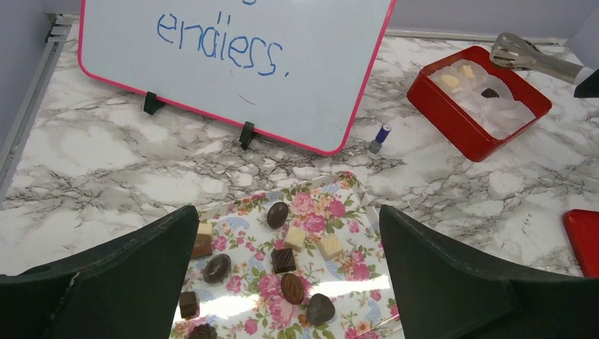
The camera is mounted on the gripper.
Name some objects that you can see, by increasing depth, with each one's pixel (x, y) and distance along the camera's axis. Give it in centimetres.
dark chocolate: [320, 309]; 33.6 cm
dark chocolate: [217, 268]; 34.6 cm
floral tray: [249, 303]; 34.9 cm
dark chocolate: [292, 289]; 35.1 cm
dark chocolate: [282, 260]; 36.5 cm
white chocolate: [294, 238]; 38.2 cm
white chocolate: [330, 247]; 38.4 cm
dark chocolate: [276, 217]; 38.9 cm
whiteboard: [298, 71]; 41.6 cm
black stand: [247, 134]; 43.8 cm
black stand: [151, 104]; 44.7 cm
blue marker: [375, 146]; 48.3 cm
red box: [461, 130]; 50.3 cm
white chocolate: [466, 70]; 59.9 cm

